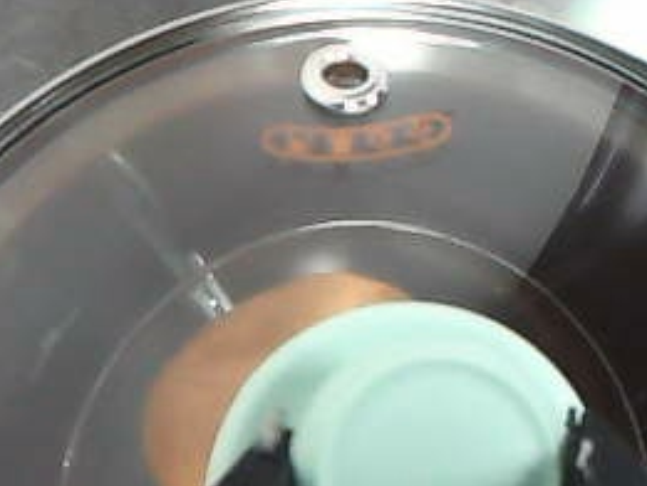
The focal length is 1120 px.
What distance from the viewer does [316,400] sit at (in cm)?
12.0

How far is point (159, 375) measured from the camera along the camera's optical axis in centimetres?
18.5

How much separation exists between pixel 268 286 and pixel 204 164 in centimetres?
2.4

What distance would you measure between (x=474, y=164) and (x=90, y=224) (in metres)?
0.061

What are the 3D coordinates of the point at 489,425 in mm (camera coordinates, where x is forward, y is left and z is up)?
(114, -17, -19)

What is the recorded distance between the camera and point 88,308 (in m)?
0.180

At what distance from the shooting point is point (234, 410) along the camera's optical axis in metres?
0.136

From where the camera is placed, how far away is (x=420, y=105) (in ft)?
0.582

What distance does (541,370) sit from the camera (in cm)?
12.3

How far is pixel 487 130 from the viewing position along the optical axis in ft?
0.585

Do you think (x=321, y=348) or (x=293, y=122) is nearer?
(x=321, y=348)

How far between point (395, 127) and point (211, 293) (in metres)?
0.041

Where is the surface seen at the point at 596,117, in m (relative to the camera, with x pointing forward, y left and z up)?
(0.175, -0.043, 0.020)

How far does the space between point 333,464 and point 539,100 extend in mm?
82

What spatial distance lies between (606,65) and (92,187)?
0.081 meters

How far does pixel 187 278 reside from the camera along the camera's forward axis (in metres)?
0.186

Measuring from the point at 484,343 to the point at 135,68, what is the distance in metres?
0.077

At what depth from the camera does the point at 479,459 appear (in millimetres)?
113

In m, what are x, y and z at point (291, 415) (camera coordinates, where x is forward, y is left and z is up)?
(0.128, 0.003, -0.019)

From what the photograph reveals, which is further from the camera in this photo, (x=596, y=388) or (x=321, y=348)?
(x=596, y=388)
